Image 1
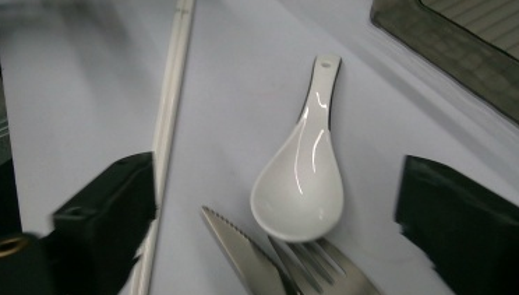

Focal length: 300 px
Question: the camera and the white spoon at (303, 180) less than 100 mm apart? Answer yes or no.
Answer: no

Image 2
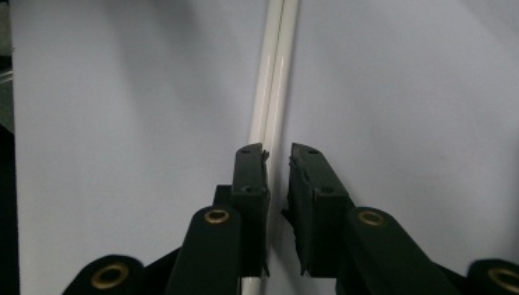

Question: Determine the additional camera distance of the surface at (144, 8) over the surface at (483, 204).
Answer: 58 mm

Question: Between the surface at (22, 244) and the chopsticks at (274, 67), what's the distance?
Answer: 134 mm

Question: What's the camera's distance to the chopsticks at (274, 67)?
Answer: 145 mm

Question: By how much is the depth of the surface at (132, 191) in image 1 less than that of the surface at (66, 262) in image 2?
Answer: 43 mm

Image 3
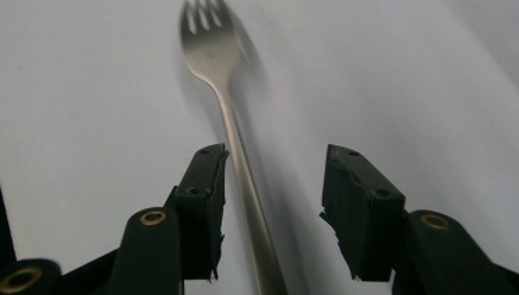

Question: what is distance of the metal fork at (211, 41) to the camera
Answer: 142 mm

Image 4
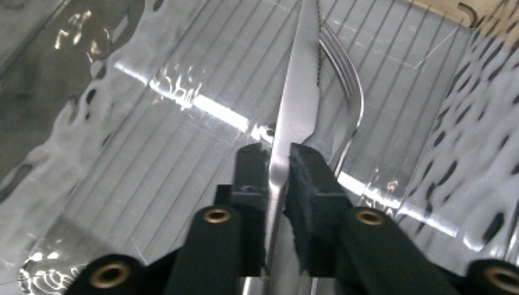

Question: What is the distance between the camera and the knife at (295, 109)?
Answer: 165 mm

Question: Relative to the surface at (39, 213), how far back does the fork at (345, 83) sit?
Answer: 36 mm

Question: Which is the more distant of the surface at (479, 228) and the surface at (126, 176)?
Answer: the surface at (126, 176)

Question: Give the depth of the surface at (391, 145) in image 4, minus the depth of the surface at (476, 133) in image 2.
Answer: 41 mm

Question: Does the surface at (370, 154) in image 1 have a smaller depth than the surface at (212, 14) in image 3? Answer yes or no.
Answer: no

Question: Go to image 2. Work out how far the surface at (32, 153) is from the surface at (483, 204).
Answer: 192 mm

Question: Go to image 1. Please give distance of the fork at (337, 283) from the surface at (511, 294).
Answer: 64 mm

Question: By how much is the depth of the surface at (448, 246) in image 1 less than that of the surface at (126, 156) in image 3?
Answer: 62 mm

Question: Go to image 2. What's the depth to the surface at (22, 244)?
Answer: 122 mm

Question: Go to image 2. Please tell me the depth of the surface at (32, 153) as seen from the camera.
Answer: 140 mm

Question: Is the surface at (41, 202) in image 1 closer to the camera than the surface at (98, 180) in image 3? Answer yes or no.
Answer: no

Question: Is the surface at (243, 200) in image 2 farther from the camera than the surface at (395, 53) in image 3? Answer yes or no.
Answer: no

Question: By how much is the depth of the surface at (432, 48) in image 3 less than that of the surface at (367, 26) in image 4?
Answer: 39 mm

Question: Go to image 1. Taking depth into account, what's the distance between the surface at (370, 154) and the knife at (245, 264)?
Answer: 89 mm

